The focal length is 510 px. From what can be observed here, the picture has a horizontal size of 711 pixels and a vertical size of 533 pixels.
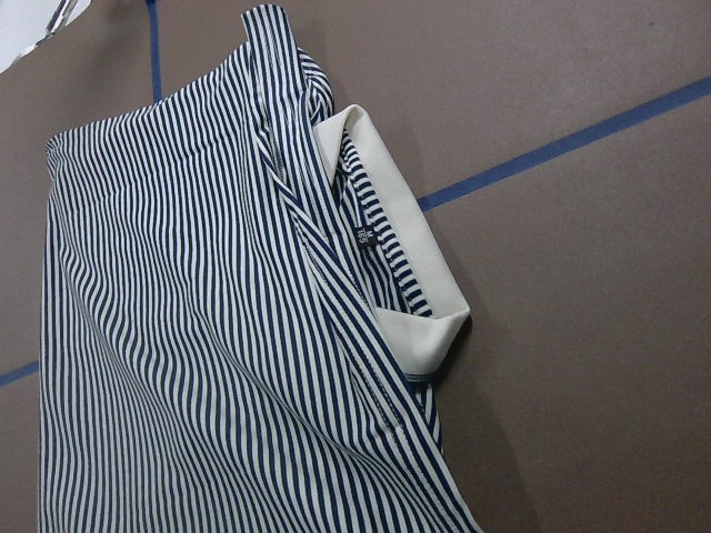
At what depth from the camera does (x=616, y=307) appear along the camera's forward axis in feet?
0.850

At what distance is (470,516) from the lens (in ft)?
0.803

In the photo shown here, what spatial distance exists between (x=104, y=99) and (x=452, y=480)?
0.482 meters

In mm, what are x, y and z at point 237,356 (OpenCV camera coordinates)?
(-78, 60, 334)

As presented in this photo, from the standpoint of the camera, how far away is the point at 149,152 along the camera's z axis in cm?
44.8

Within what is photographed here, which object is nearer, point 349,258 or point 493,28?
point 349,258

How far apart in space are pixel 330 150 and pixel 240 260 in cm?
10.1

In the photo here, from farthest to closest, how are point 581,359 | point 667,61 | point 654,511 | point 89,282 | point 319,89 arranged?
point 89,282 > point 319,89 > point 667,61 > point 581,359 > point 654,511

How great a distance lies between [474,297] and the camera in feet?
0.959

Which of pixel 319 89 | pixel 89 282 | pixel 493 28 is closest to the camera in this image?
pixel 493 28

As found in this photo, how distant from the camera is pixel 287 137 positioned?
37.6 cm

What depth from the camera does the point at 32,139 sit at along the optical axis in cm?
54.9

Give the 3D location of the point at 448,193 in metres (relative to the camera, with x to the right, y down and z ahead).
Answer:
(0.057, -0.044, 0.320)

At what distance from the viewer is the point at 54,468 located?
384mm

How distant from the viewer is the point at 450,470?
0.884 feet

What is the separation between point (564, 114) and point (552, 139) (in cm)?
1.7

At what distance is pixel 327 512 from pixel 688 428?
0.183m

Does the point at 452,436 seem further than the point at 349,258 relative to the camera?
No

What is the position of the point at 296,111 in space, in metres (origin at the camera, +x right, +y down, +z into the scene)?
(-0.045, -0.114, 0.382)

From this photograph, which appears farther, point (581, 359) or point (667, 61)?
point (667, 61)

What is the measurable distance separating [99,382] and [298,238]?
19.7cm

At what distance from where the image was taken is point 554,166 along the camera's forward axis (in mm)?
295

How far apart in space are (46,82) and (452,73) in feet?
1.571
